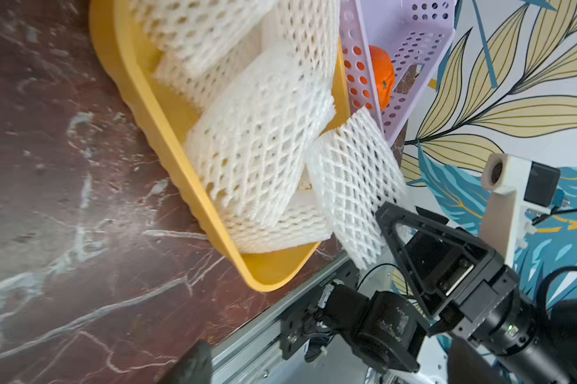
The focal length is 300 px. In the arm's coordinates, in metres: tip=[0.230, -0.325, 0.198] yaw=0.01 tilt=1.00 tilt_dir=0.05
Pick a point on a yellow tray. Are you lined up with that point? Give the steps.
Yellow tray: at (127, 53)
Going straight down, the gripper lands at: (80, 197)
Gap right in the image ≈ 0.017 m
Gap up in the image ≈ 0.078 m
Image right, in the arm's axes = (cos(yaw), sin(yaw)) = (cos(0.01), sin(0.01)) = (1.000, 0.010)
Image up, in the arm's axes = (-sin(yaw), cos(yaw)) = (-0.010, 1.000)
Move = gap right × image right + gap up × image up = 0.017 × (1.000, 0.010) + 0.078 × (-0.010, 1.000) = (0.016, 0.078) m
Target = tip + move = (0.230, -0.325) + (0.016, 0.078) = (0.246, -0.247) m
Distance to move = √(0.016² + 0.078²) = 0.080 m
Lined up (within 0.02 m)? 0.080 ≥ 0.02, so no
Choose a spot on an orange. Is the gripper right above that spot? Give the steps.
Orange: at (381, 62)
Going straight down, the gripper lands at: (80, 197)
Gap right in the image ≈ 0.271 m
Gap up in the image ≈ 0.055 m
Image right, in the arm's axes = (cos(yaw), sin(yaw)) = (cos(0.01), sin(0.01)) = (1.000, 0.010)
Image up, in the arm's axes = (-sin(yaw), cos(yaw)) = (-0.010, 1.000)
Move = gap right × image right + gap up × image up = 0.271 × (1.000, 0.010) + 0.055 × (-0.010, 1.000) = (0.270, 0.058) m
Target = tip + move = (0.230, -0.325) + (0.270, 0.058) = (0.500, -0.267) m
Distance to move = √(0.270² + 0.058²) = 0.276 m
Lined up (within 0.02 m)? 0.276 ≥ 0.02, so no
